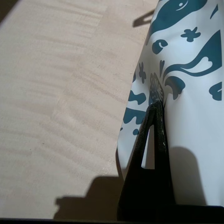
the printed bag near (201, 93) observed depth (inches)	3
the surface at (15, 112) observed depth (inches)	7
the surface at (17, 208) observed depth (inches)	6
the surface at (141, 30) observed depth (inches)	8
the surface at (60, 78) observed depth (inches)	8
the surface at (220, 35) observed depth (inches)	4
